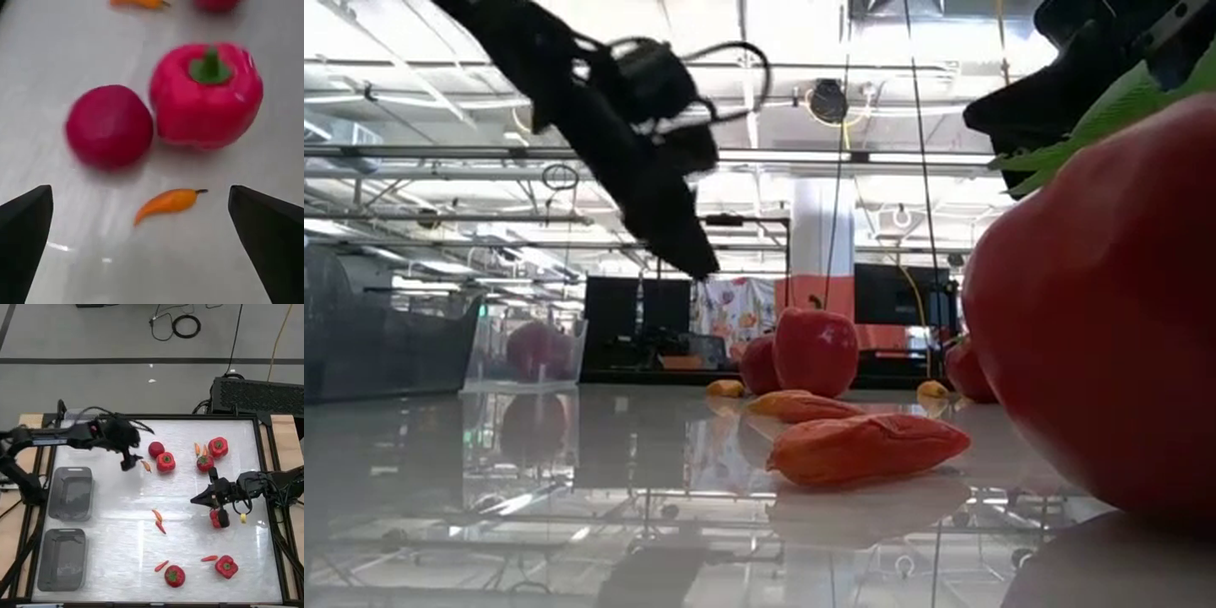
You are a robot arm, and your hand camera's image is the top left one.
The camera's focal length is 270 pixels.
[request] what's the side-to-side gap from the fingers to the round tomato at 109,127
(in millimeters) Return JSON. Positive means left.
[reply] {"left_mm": 16}
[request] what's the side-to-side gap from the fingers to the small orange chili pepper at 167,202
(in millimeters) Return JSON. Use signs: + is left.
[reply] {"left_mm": -28}
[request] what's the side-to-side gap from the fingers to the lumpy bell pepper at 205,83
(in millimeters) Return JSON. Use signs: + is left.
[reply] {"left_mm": -44}
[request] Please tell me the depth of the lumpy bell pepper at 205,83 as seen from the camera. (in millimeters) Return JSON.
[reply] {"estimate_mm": 168}
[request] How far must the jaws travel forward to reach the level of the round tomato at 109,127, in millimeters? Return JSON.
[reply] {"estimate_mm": 80}
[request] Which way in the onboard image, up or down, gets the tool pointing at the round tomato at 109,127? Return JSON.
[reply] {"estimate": "up"}
